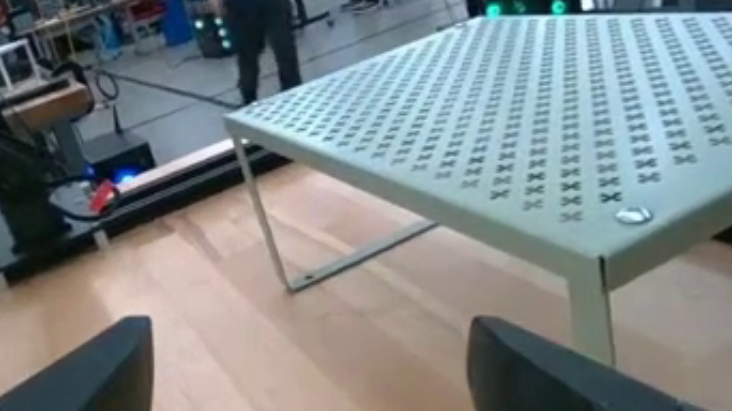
* **camera-to-point (x=658, y=140) distance:** 26.4 centimetres
* **depth to point (x=557, y=7):** 357.5 centimetres
* **point (x=647, y=330) range from camera:** 38.5 centimetres
* **point (x=294, y=170) z distance from camera:** 75.9 centimetres
